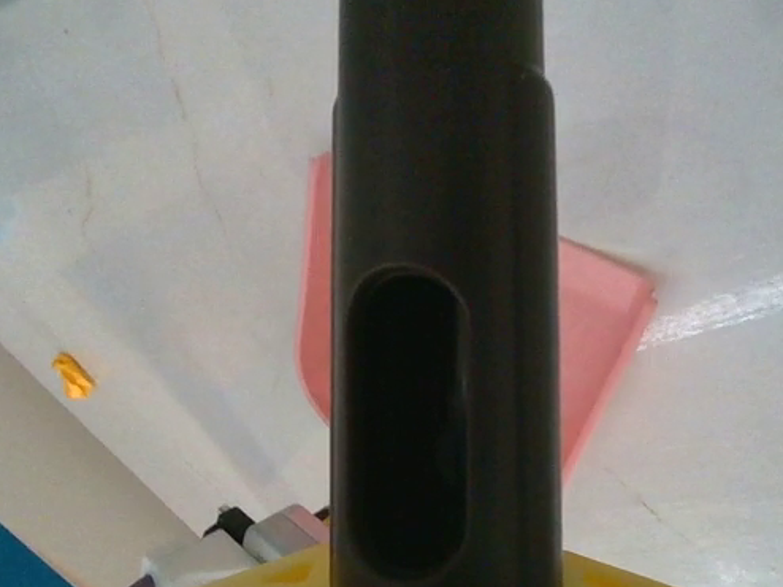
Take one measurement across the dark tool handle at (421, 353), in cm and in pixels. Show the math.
True span ≈ 2.1 cm
Endpoints: (335, 353), (557, 353)
Span in pixels = 557 - 335 = 222 px
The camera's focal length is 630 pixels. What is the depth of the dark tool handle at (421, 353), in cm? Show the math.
Distance from the camera = focal length · true span / span in pixels = 630 · 2.1 / 222 = 6.0 cm
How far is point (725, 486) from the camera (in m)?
0.254
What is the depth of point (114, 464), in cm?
80.4
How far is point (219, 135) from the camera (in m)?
0.281
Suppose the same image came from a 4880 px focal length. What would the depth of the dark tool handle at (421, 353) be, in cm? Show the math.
Distance from the camera = focal length · true span / span in pixels = 4880 · 2.1 / 222 = 46.2 cm
